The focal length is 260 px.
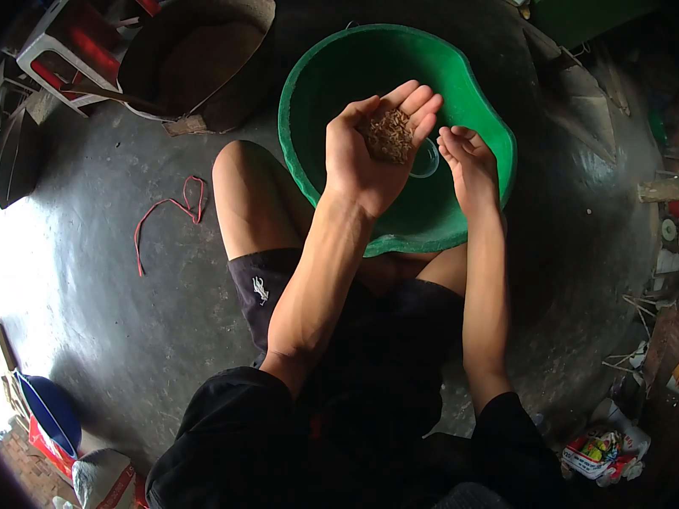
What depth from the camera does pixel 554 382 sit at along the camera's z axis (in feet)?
2.476

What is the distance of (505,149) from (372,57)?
0.370m

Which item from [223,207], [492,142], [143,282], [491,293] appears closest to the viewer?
[491,293]

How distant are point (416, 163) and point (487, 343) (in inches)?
14.48

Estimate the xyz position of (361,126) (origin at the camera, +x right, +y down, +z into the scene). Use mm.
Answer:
(21, -124, 231)

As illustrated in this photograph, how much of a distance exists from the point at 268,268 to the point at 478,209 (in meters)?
0.314

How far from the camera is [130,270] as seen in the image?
1.790ft

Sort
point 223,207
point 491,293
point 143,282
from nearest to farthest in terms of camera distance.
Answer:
point 491,293 → point 223,207 → point 143,282

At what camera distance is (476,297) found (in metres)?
0.338

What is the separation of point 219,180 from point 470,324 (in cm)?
46.3

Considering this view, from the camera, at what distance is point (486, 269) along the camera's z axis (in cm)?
31.9

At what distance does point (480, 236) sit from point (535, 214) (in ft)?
1.730

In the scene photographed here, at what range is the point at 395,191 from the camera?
24.5 cm

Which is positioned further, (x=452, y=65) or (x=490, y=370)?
(x=452, y=65)

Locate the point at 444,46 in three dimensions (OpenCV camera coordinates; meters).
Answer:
(0.213, -0.432, 0.378)

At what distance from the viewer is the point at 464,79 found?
0.403m

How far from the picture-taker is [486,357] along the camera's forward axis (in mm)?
313

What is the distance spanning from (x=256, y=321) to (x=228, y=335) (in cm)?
26.8

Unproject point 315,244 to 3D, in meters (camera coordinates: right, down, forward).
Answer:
(-0.024, -0.010, 0.260)

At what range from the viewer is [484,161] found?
0.292m

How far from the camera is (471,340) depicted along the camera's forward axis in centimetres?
34.2

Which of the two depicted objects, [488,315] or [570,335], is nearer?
[488,315]

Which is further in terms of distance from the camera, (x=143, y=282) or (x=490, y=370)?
(x=143, y=282)
